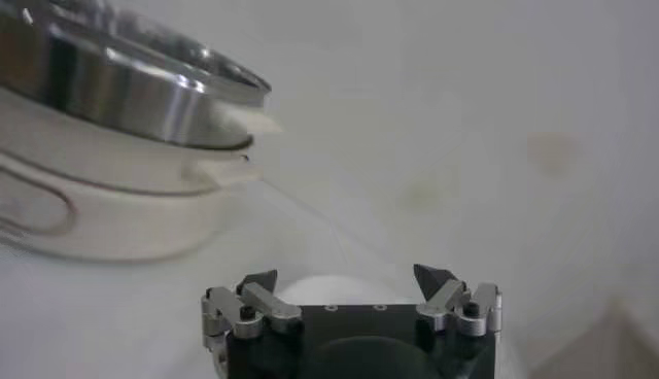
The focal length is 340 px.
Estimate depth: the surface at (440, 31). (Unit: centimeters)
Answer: Looks like 55.3 centimeters.
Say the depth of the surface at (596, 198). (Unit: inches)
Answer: Depth: 19.2 inches.
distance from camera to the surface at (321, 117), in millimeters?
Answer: About 640 millimeters.
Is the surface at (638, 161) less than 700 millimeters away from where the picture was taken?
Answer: yes
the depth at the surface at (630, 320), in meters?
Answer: It's roughly 0.486 meters from the lens.
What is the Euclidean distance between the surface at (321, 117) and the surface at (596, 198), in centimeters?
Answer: The distance is about 45.4 centimeters.
